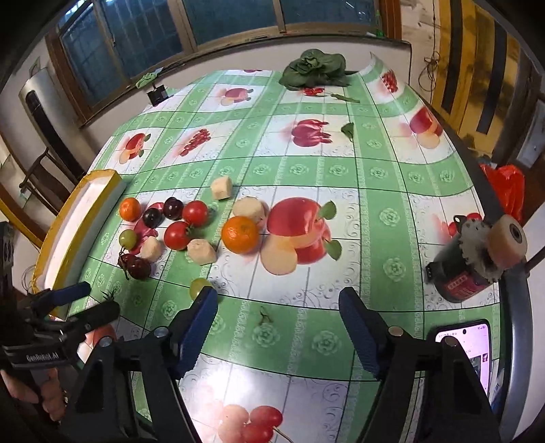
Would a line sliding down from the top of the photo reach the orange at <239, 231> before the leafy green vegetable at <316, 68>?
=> no
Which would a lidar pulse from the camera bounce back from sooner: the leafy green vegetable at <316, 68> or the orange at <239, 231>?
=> the orange
